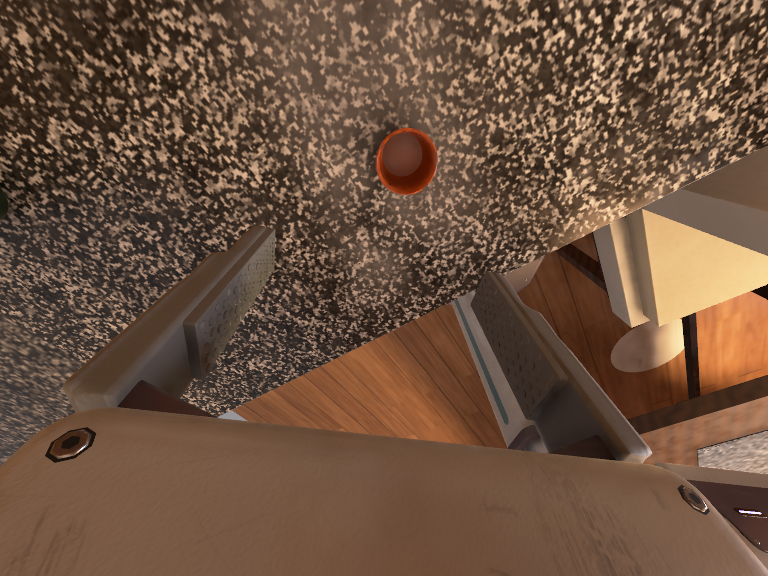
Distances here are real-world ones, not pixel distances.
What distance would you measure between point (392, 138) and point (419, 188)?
0.07 meters

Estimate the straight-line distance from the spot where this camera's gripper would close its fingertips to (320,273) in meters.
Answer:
0.25

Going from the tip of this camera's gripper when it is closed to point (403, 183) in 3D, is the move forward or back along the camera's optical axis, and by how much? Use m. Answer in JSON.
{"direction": "forward", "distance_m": 0.149}

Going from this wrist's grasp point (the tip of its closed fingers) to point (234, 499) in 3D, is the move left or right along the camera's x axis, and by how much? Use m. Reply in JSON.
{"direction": "left", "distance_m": 0.017}

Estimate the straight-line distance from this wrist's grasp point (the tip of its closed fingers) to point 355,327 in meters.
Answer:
0.30

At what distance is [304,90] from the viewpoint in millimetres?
278

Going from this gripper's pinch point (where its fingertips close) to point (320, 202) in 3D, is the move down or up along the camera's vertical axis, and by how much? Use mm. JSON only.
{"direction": "up", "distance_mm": 91}

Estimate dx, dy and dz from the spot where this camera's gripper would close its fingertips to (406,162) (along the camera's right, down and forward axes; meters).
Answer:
(0.025, -0.125, 0.160)

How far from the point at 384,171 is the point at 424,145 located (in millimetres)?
46

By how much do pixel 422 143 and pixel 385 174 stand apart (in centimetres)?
4.7

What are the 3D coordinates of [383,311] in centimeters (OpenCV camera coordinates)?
(-0.1, 3.4, 42.1)

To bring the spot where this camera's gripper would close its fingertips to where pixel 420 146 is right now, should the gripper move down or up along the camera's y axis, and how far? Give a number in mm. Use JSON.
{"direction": "up", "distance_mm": 138}

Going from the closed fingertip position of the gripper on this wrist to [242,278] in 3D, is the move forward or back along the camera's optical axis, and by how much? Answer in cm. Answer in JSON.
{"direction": "back", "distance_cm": 4.6}

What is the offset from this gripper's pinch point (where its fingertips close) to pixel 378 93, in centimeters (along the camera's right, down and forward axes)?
(-0.4, -18.1, 13.5)

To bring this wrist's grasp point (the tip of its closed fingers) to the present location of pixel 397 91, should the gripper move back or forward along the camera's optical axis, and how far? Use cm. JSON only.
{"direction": "forward", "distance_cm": 13.5}

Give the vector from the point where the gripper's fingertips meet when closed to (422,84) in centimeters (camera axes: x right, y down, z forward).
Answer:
(3.9, -18.8, 13.2)

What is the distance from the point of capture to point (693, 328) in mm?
1333

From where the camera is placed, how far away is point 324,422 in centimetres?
204.3

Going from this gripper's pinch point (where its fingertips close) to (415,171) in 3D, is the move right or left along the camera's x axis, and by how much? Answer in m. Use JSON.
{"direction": "right", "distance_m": 0.035}

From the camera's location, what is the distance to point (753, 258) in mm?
755
